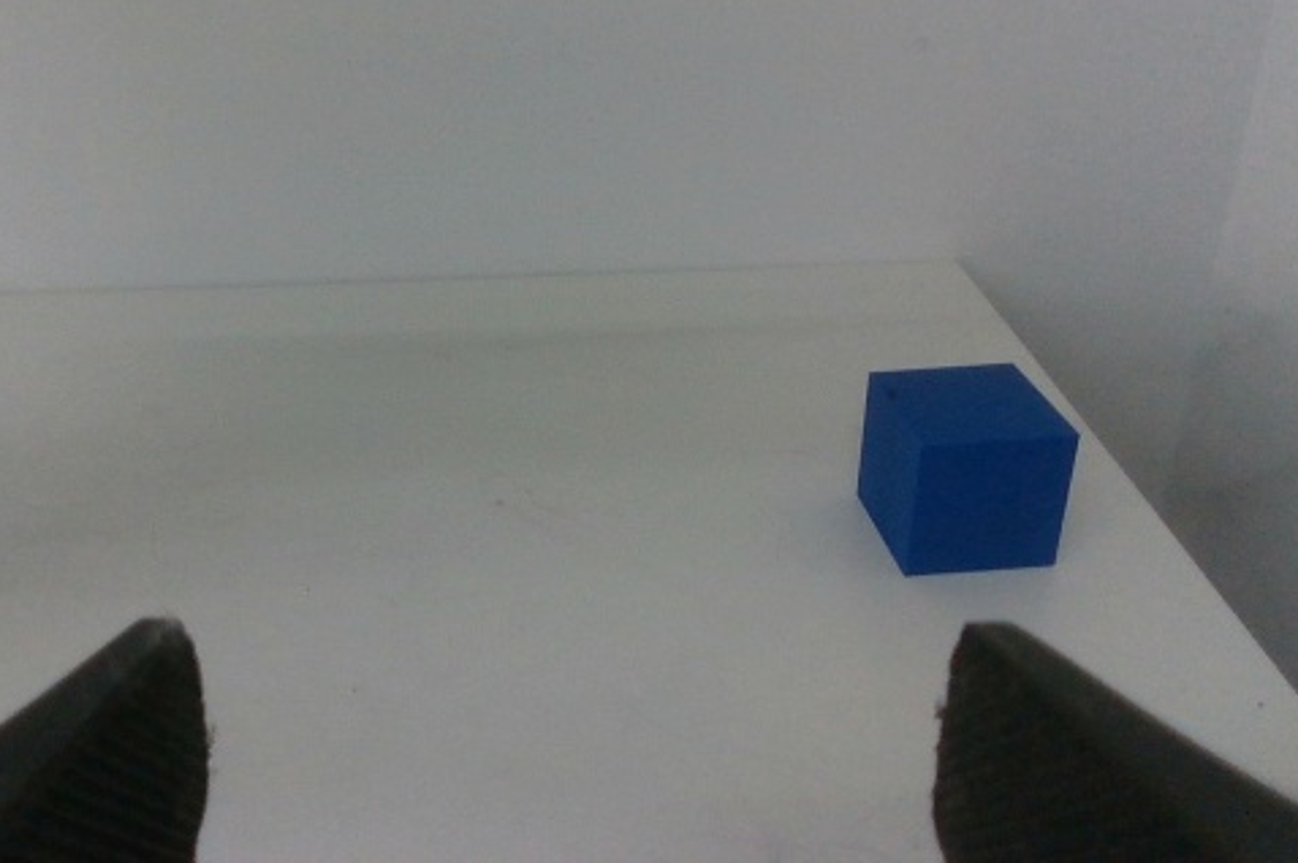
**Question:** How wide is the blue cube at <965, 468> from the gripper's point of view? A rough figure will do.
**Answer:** about 0.07 m

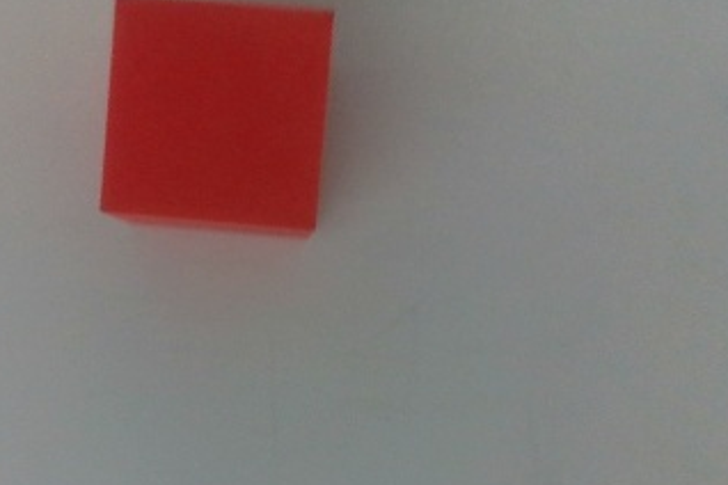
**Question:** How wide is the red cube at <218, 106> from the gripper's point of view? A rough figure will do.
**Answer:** about 0.05 m

